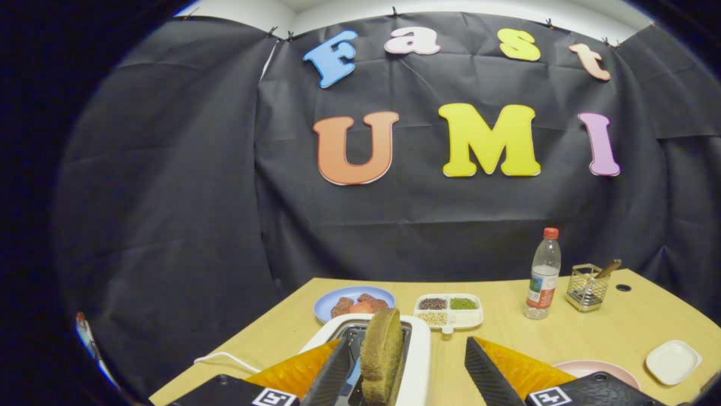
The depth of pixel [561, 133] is 0.65 m.
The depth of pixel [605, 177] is 0.58 m.
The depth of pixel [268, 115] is 0.94 m.
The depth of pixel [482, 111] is 0.75 m.
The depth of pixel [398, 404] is 0.11 m.
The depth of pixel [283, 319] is 0.52 m.
